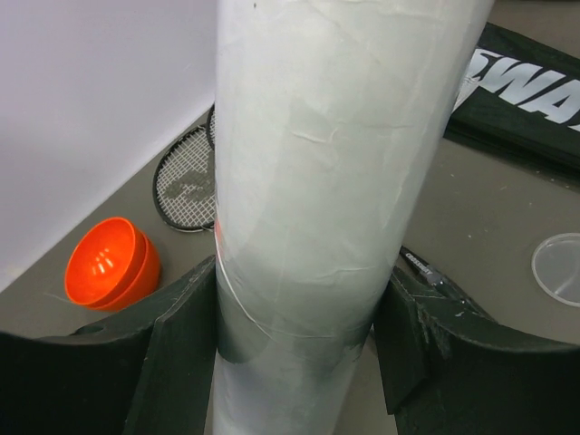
Input: What's the distance to the spot at pixel (366, 418) from the camera position (mm)?
Output: 301
Input: What's the distance to the spot at pixel (371, 229) from the camera position (mm)?
Output: 86
Input: What's the distance to the spot at pixel (423, 298) from the camera position (mm)?
Output: 96
